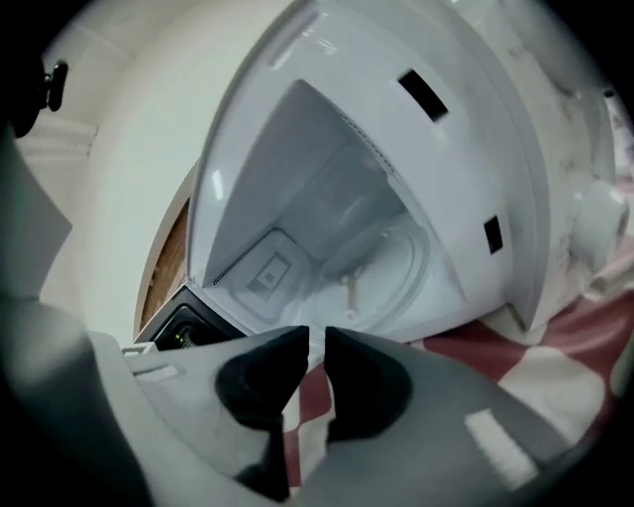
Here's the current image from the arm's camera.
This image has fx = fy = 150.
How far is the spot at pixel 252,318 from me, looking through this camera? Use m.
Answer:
0.252 metres.
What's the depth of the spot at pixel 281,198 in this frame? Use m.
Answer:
0.322 metres.
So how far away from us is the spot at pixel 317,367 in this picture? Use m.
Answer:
0.214 metres.
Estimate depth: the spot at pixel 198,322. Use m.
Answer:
0.192 metres.
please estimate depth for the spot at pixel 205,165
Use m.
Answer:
0.084 metres.
